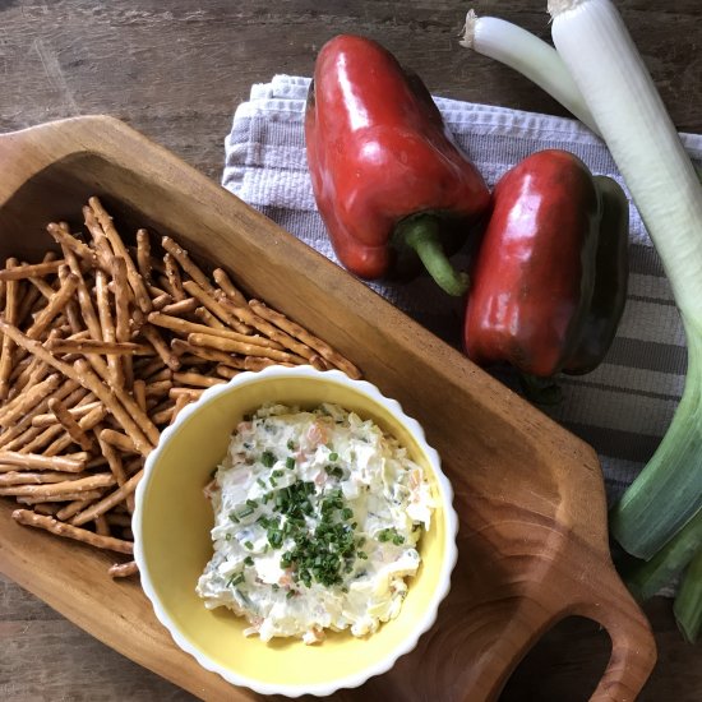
[request] Checking: how far is the pretzel stick at 207,329 from my camera right now?
(a) 22.0cm
(b) 35.0cm
(c) 55.6cm
[reply] (c)
[request] Please verify whether the lens is less than 80cm from the creamy dip at 314,525.
(a) Yes
(b) No
[reply] (a)
[request] How much distance separates the camera from the leek at 526,59?
(a) 59.7cm
(b) 31.6cm
(c) 112.8cm
(d) 213.3cm
[reply] (a)
